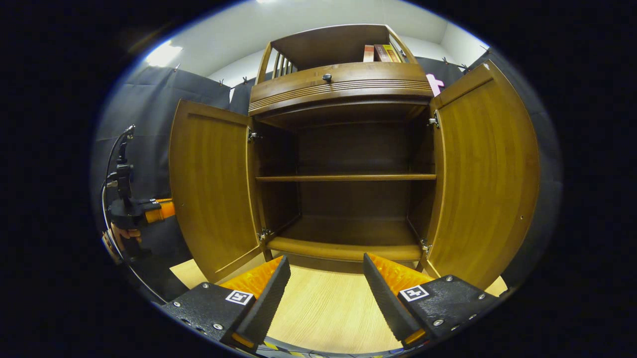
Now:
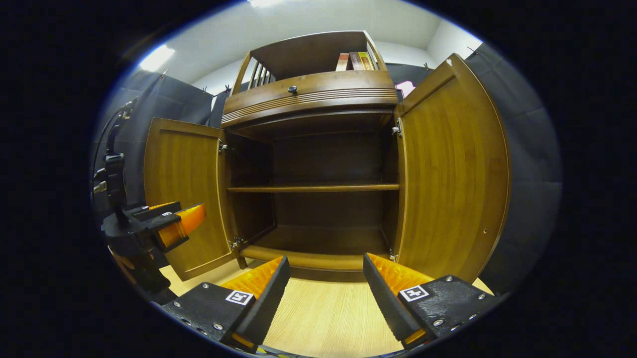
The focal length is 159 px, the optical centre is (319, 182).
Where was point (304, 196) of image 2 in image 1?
[331, 186]
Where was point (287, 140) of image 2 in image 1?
[314, 130]
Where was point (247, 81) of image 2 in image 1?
[271, 71]
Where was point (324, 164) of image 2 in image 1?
[352, 154]
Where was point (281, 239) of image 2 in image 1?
[308, 230]
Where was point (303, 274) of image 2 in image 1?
[332, 266]
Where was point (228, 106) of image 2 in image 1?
[255, 94]
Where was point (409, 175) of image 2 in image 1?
[448, 165]
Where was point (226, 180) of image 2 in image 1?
[255, 169]
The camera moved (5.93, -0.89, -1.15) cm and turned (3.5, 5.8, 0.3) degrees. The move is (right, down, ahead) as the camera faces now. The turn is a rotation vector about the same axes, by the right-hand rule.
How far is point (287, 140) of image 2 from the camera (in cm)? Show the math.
Match in image 1: (314, 130)
Lens distortion: too large to triangulate
Depth by eye: about 79.7 cm
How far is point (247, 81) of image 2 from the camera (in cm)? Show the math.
Match in image 1: (271, 71)
Lens distortion: too large to triangulate
Depth by eye: about 92.0 cm
